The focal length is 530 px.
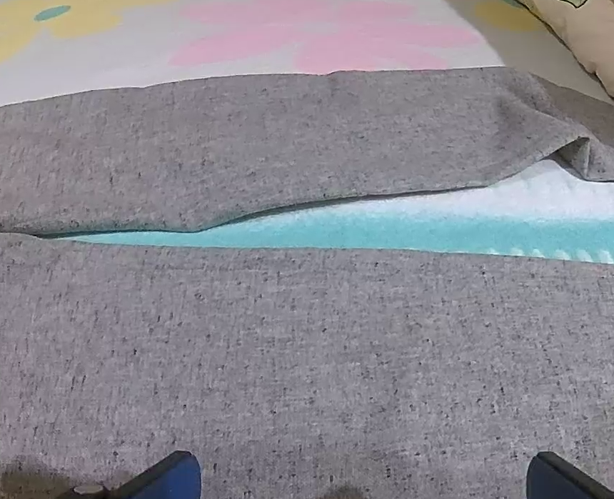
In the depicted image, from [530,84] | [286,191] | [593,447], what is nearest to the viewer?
[593,447]

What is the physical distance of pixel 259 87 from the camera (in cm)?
41.9

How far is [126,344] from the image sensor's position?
0.868ft

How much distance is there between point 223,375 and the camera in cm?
25.5

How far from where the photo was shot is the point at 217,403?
24.4 cm

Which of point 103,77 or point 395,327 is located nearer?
point 395,327

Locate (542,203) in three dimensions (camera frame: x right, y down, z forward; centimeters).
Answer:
(16.1, -3.7, 34.8)

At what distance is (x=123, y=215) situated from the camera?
320 mm

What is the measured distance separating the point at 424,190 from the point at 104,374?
0.22m

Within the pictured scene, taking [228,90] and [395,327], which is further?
[228,90]

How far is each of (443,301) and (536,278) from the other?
0.210 ft

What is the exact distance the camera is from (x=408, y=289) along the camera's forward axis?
290 millimetres

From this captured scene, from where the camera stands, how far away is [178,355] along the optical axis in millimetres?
262

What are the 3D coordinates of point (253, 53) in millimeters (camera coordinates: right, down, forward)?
(-50, -177, 462)

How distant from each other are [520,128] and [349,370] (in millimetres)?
265

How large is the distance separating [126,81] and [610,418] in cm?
42.6

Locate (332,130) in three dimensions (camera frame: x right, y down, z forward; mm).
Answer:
(17, -86, 384)

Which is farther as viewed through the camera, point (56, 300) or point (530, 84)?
point (530, 84)

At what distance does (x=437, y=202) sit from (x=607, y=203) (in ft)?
0.45

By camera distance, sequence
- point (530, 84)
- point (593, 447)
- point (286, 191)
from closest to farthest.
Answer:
point (593, 447) < point (286, 191) < point (530, 84)

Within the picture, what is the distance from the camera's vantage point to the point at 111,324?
273 millimetres

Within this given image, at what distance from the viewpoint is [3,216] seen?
31.8 cm
